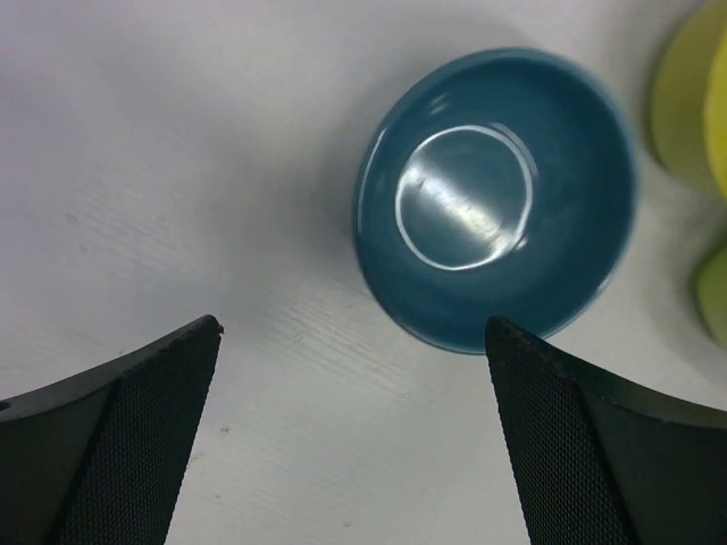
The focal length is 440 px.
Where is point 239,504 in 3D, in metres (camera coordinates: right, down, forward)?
(-0.069, 0.120, 0.231)

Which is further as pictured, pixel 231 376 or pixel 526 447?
pixel 231 376

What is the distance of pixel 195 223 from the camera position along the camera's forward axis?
0.614 feet

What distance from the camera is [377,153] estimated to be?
161 millimetres

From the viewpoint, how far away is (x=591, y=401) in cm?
8.4

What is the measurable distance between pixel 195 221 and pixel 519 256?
0.487 feet

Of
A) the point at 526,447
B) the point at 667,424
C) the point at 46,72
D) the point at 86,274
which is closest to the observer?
the point at 667,424

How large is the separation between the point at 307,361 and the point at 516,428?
0.388 feet

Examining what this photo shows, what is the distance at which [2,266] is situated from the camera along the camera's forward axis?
0.177 m

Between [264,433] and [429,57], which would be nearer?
[429,57]

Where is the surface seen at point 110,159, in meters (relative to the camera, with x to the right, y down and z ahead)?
(-0.103, -0.046, 0.174)

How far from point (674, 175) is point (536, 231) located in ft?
0.248

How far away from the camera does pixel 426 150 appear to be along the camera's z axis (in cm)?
19.4

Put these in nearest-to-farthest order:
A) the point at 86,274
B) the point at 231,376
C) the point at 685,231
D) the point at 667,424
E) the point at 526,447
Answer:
1. the point at 667,424
2. the point at 526,447
3. the point at 86,274
4. the point at 231,376
5. the point at 685,231

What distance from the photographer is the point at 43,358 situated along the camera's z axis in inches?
7.49

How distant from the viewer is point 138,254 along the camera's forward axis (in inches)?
7.33

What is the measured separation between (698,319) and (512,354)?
202 mm

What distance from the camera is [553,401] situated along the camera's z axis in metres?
0.099

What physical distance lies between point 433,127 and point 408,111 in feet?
0.100

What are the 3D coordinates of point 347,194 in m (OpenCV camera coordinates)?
(-0.011, -0.036, 0.197)

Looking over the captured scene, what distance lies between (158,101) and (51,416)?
139 millimetres

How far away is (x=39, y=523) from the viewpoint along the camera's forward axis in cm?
6.9

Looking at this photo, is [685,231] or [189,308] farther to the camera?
[685,231]
